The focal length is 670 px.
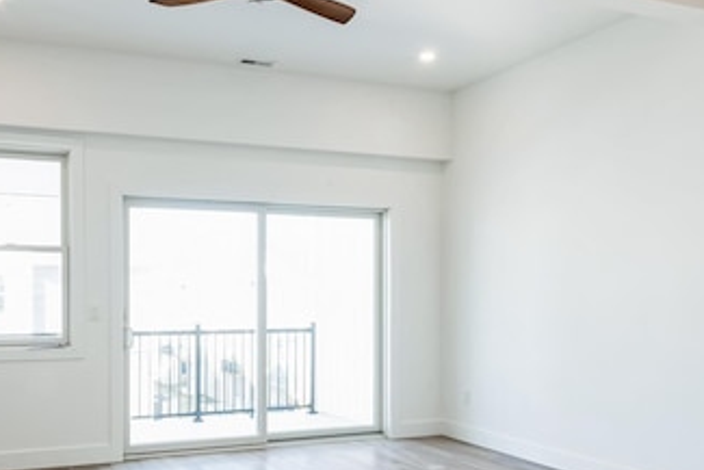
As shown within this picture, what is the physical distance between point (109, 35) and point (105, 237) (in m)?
1.44

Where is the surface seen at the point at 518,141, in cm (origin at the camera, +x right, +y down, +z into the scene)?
(129, -72, 575)

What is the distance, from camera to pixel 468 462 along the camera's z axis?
206 inches

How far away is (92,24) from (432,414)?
4.35 m

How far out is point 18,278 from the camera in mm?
4723

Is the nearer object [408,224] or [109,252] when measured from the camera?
[109,252]

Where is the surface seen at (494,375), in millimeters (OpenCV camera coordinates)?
(1170, 1196, 5796)

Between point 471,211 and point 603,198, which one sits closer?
point 603,198

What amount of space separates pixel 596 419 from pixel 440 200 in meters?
2.44

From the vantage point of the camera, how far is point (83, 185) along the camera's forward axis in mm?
4899

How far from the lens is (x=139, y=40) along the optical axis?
4.76m

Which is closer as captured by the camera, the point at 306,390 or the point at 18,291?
the point at 18,291

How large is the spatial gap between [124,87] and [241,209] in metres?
1.34

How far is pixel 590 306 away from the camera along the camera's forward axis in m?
5.04

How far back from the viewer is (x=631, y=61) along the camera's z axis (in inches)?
193

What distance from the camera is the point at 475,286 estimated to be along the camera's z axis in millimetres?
6084

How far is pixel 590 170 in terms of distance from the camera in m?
5.14

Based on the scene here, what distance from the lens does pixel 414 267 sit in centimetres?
632

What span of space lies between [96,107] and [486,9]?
2.77m

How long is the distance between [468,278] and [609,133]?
1721mm

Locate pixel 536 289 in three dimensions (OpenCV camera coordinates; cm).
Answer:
(139, 44, 547)
